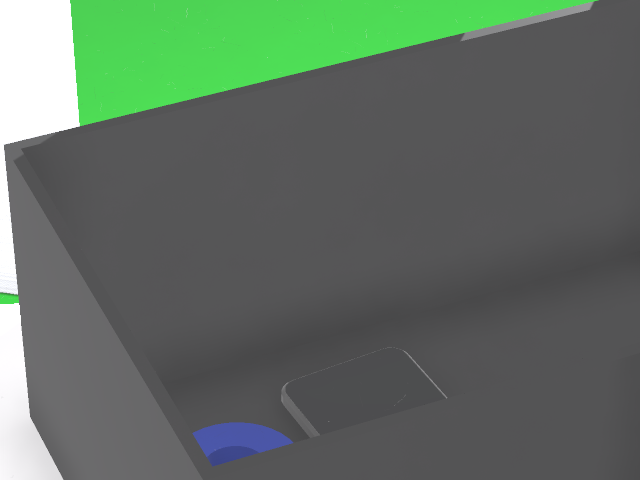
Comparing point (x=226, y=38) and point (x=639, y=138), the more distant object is point (x=226, y=38).
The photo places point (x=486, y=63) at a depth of 1.33 m.
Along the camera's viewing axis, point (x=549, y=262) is 1.43 m out.
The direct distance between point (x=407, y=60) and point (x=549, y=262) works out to 0.18 m.
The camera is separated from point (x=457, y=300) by 1.41 m.
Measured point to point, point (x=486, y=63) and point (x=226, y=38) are 1.82 m apart.
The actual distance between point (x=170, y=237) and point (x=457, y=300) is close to 0.19 m.
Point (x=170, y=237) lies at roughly 1.31 m from the camera.
